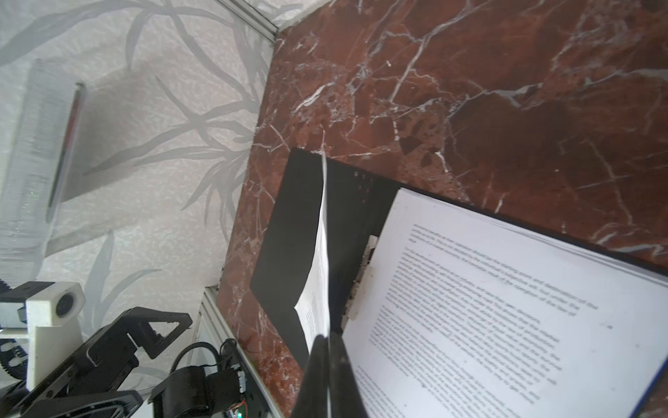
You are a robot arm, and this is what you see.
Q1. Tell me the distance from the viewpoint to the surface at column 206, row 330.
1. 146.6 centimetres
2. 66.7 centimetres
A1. 2

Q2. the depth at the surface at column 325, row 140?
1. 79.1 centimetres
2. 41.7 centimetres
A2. 2

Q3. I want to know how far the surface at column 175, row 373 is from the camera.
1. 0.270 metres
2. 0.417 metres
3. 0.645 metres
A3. 2

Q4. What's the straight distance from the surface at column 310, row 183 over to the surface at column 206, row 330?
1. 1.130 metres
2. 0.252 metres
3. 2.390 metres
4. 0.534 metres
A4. 4

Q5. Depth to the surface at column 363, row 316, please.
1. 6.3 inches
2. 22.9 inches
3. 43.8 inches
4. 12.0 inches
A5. 4

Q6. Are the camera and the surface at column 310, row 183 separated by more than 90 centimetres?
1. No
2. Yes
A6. 1

